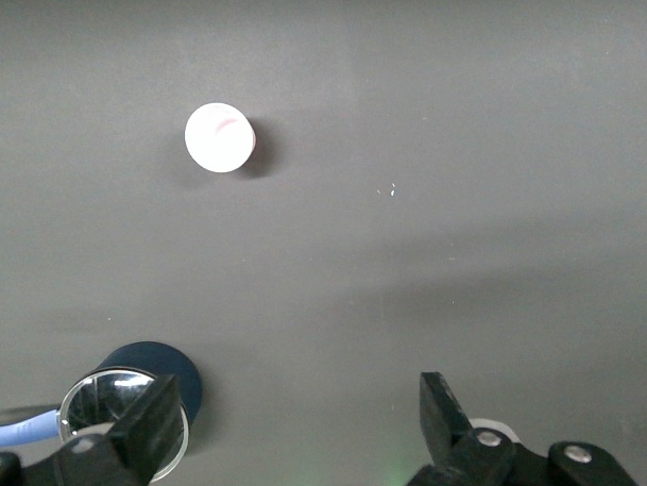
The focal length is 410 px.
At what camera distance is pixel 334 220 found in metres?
0.567

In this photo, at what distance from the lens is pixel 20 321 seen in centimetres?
60.2

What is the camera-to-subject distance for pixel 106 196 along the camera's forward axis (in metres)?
0.560

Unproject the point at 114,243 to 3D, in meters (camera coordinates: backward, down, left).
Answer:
(-0.575, 0.000, 0.292)

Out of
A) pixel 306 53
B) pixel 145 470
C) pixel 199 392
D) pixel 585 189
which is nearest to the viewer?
pixel 145 470

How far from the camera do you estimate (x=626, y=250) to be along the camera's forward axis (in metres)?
0.573

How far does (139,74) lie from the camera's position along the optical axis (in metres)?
0.525

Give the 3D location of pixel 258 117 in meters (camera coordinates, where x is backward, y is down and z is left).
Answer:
(-0.536, -0.163, 0.084)

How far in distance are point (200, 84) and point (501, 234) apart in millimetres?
451

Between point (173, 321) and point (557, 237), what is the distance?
56.1 centimetres

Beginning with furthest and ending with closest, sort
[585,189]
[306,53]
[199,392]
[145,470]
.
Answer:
[199,392] → [585,189] → [306,53] → [145,470]

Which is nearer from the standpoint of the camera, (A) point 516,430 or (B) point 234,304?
(B) point 234,304

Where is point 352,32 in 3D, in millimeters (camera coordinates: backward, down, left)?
(-512, -263, -36)

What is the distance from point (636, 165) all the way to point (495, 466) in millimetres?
613

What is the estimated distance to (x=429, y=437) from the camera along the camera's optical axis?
0.440 feet

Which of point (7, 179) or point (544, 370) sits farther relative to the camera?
point (544, 370)

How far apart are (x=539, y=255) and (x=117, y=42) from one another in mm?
628

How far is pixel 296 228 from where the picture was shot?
570 mm

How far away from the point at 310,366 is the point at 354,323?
94 mm

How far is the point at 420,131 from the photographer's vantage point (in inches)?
21.20

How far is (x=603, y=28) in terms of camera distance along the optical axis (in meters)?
0.508

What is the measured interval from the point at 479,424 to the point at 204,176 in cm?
55.6
